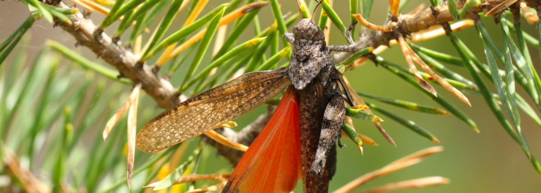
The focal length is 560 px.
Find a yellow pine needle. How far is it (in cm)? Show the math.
Position in the image: (131, 135)
Opposite edges: (128, 188), (138, 84)
Apparent size = sqrt((138 - 128)^2 + (188 - 84)^2) = 104 px
Physical size ≈ 1.6 cm
Distance from the camera = focal length * physical size / apparent size = 560 * 1.6 / 104 = 8.6 cm
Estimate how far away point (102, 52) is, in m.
0.09
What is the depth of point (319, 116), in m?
0.09
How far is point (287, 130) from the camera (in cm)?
8.5
